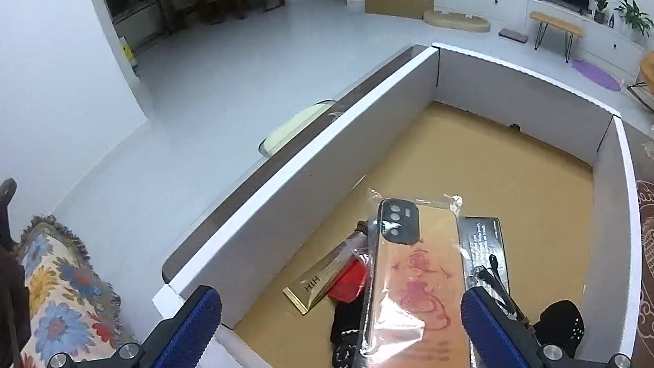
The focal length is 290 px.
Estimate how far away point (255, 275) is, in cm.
24.7
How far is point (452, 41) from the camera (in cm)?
187.2
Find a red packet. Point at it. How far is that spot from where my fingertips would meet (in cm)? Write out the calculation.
Where the fingertips would meet: at (337, 277), depth ≈ 13.1 cm
Red packet: at (349, 284), depth ≈ 25.4 cm
Forward = object depth − fingertip depth = 25.4 − 13.1 = 12.3 cm
Right of the fingertips ≈ 1.1 cm
Down from the fingertips ≈ 4.0 cm
Straight-line distance = √(forward² + right² + down²) = √(12.3² + 1.1² + 4.0²) = 13.0 cm
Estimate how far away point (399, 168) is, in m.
0.36
